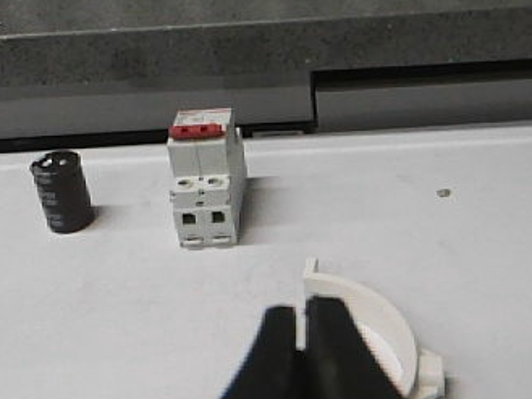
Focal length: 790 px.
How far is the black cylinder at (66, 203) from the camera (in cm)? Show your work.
True span ≈ 5.3 cm
Endpoints: (51, 152), (75, 232)
Span in the image = sqrt((75 - 51)^2 + (232 - 152)^2) = 84 px
Depth = focal length * true span / span in the image = 790 * 5.3 / 84 = 49.8 cm
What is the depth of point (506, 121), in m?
0.583
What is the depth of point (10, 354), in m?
0.414
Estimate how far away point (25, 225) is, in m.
0.520
